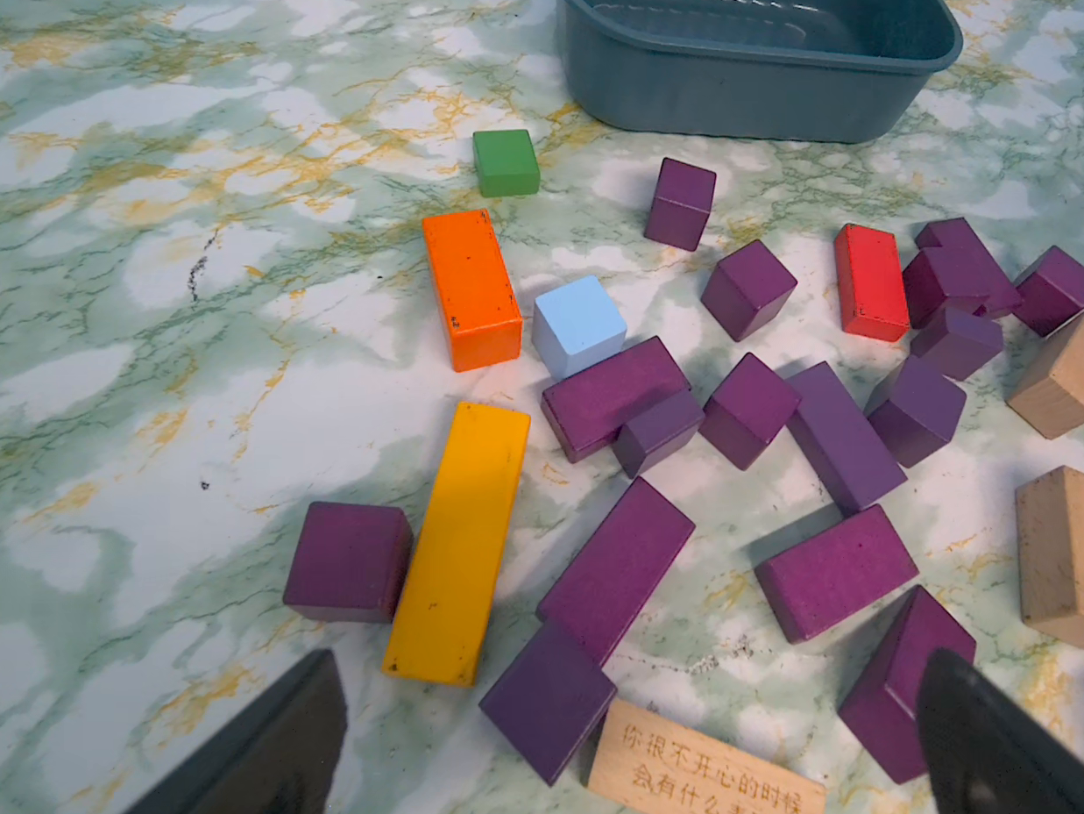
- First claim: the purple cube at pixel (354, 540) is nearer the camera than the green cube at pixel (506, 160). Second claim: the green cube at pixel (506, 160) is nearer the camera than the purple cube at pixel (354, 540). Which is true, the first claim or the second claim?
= the first claim
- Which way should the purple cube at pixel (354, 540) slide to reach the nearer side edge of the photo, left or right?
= left
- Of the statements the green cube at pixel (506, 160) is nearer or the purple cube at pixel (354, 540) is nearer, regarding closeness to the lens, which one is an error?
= the green cube is nearer
